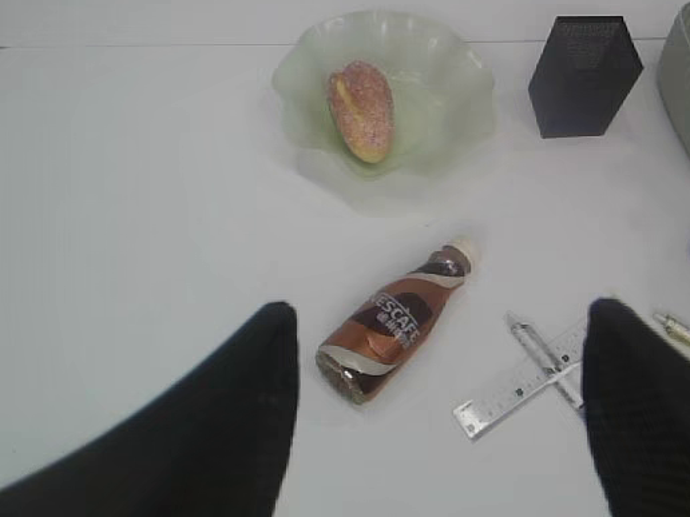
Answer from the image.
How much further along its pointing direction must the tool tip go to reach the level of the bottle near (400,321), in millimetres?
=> The axial distance from the jaws to the bottle near (400,321) is 338 mm.
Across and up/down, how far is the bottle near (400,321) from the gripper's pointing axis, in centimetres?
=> The in-plane displacement from the gripper axis to the bottle near (400,321) amounts to 2.7 cm left and 21.9 cm down.
